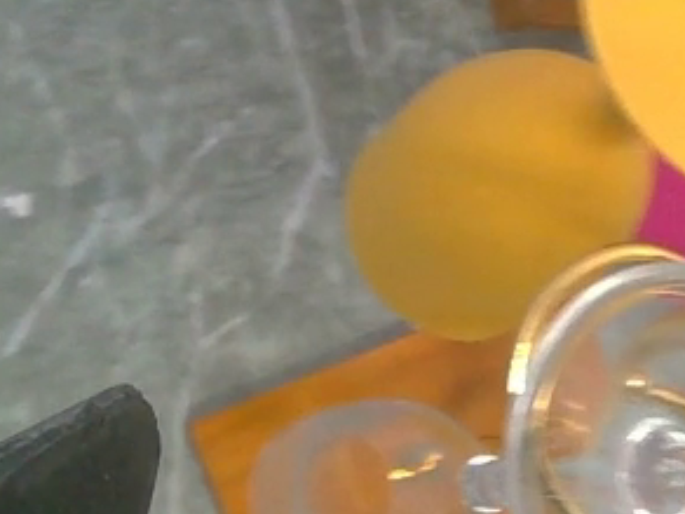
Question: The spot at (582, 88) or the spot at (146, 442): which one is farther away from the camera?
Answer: The spot at (582, 88)

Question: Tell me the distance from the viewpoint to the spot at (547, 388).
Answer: 15.3 centimeters

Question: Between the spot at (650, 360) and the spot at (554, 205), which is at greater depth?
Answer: The spot at (554, 205)

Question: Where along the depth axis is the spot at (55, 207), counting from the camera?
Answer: 48.9 centimeters

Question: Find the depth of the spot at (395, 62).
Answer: 56.1 centimeters

